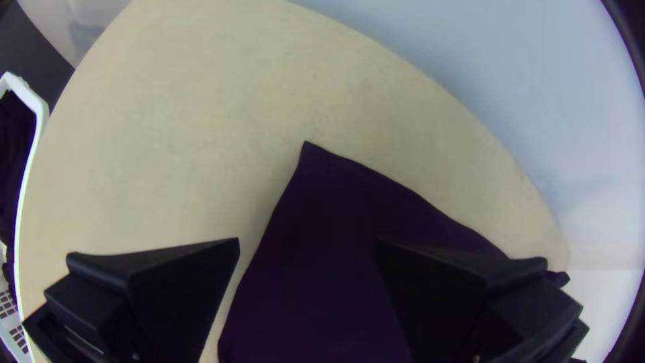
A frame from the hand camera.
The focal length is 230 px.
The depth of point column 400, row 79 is 8 inches.
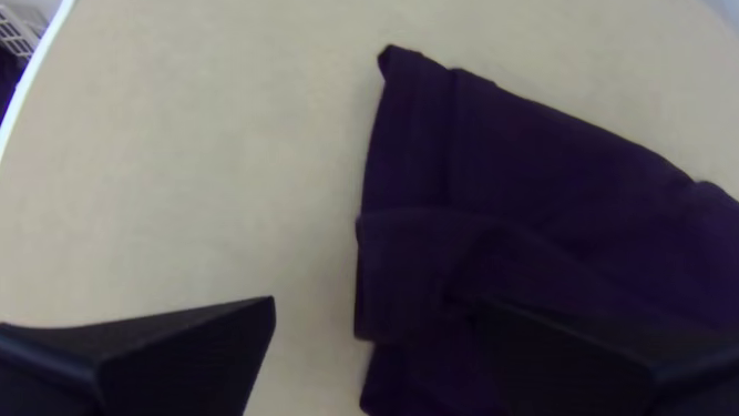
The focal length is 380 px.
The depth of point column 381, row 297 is 6 inches.
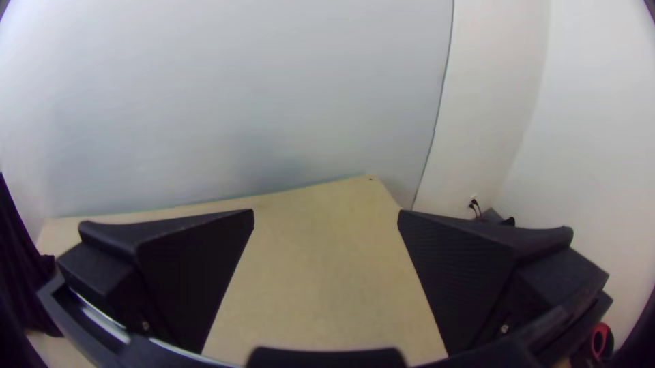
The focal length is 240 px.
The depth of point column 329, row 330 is 12 inches.
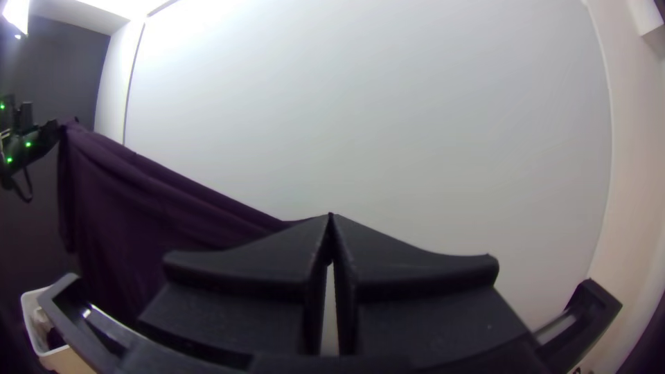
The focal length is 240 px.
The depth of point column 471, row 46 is 18 inches.
